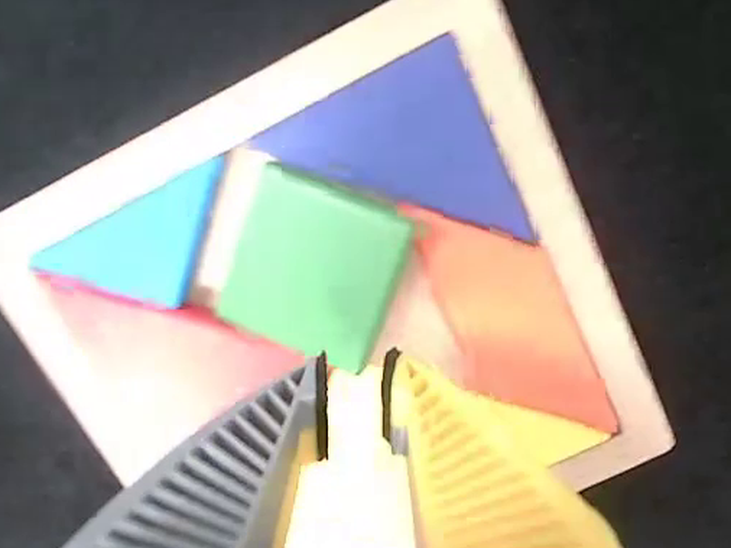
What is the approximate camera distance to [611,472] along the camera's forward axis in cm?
16.6

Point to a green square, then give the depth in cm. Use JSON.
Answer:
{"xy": [318, 265], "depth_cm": 14.1}

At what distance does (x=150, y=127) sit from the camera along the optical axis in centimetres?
14.2

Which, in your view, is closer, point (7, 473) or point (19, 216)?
point (19, 216)

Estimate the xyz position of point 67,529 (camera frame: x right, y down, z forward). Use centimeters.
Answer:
(-7.6, 6.6, 16.8)

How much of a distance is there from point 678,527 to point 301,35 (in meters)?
0.15

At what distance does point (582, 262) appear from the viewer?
151 millimetres

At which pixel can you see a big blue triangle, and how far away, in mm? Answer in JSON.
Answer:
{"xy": [389, 142], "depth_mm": 141}

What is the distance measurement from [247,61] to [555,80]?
6.6 centimetres

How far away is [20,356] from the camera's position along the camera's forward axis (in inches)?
6.11

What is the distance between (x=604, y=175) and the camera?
0.15 meters

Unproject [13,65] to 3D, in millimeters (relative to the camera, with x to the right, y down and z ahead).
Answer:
(-74, -44, 139)

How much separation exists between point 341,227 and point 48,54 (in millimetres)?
71

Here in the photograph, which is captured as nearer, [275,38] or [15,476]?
[275,38]

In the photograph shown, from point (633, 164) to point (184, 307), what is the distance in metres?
0.11

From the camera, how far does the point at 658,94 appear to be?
0.14 meters

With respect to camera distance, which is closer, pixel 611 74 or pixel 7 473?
pixel 611 74

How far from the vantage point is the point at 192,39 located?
13.8 centimetres

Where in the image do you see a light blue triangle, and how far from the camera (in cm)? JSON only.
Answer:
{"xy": [130, 243], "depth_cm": 14.5}

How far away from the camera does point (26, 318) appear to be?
15.0 cm
